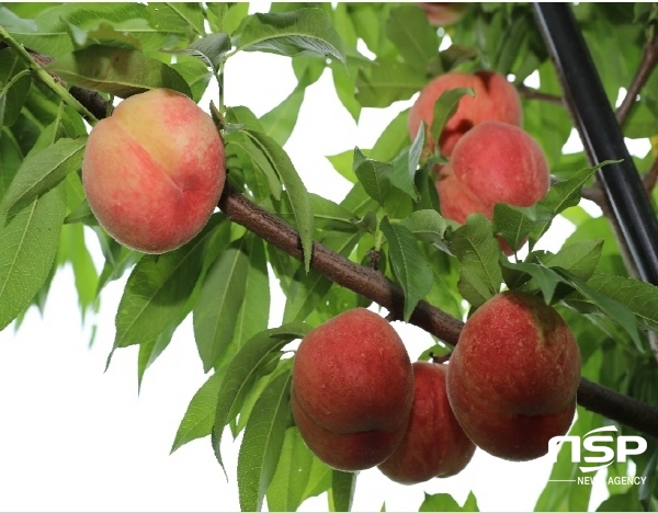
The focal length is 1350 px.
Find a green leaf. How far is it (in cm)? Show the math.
Position in the image: (249, 372)
Endpoints: (213, 446), (295, 322)
Size in pixels = sqrt((295 - 213)**2 + (446 - 322)**2) = 149 px
Actual size ~ 8.0 cm
Depth = focal length * actual size / size in pixels = 1350 * 8.0 / 149 = 72.5 cm
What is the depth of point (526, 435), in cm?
68.2
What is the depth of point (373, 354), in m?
0.69
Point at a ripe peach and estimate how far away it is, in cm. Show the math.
Position in the image: (513, 376)
Endpoints: (511, 459), (518, 293)
Size in pixels = sqrt((518 - 511)**2 + (459 - 293)**2) = 166 px
Actual size ~ 8.3 cm
Depth = focal length * actual size / size in pixels = 1350 * 8.3 / 166 = 67.5 cm
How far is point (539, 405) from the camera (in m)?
0.67
